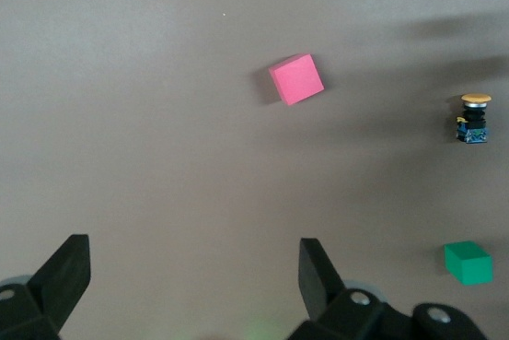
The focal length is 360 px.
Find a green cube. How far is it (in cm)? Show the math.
Position in the image: (468, 262)
Edges: (467, 241), (470, 283)
Apparent size = sqrt((470 - 467)^2 + (283 - 241)^2) = 42 px
True size ≈ 7.2 cm
Distance = focal length * true size / apparent size = 360 * 7.2 / 42 = 61.7 cm
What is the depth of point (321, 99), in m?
0.60
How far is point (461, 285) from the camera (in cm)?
66.6
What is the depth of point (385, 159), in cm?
62.0
